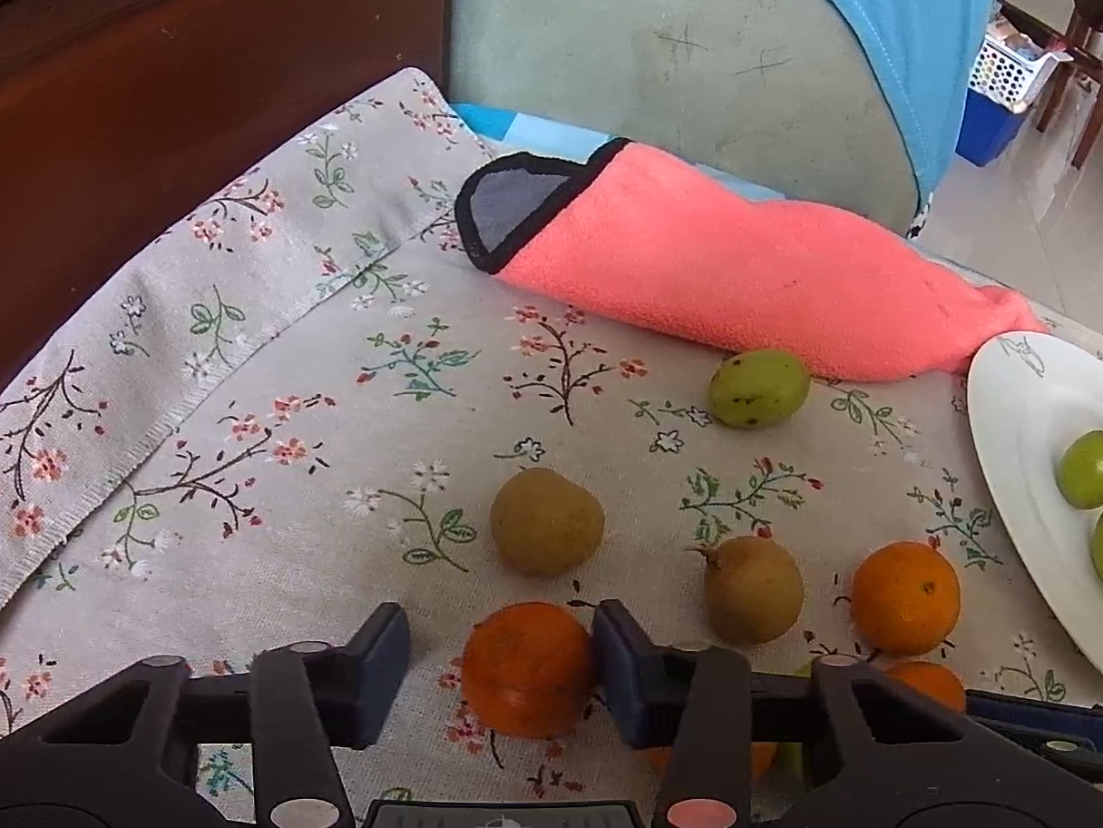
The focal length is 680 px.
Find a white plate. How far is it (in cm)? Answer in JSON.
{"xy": [1036, 390], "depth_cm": 24.3}
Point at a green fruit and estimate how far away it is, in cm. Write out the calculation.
Location: (764, 387)
Edges: (759, 350), (759, 426)
Size in the image = 426 - 350 = 76 px
True size ≈ 2.5 cm
Depth = focal length · true size / size in the image = 680 · 2.5 / 76 = 22.4 cm
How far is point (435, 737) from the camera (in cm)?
15.4
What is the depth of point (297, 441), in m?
0.209
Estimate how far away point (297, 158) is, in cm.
26.0
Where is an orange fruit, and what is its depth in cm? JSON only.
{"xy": [904, 587], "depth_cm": 15.9}
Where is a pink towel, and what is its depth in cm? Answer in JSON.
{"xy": [628, 235], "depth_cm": 24.9}
